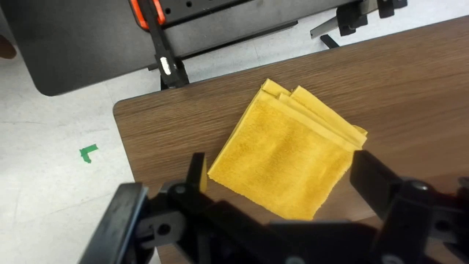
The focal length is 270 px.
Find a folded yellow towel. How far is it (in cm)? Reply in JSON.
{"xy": [282, 146], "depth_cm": 42.1}
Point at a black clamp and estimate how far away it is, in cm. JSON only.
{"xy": [166, 66], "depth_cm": 29.2}
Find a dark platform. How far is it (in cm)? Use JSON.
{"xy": [84, 44], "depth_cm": 32.5}
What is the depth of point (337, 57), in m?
0.415
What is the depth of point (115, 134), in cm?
114.3
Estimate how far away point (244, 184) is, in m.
0.426
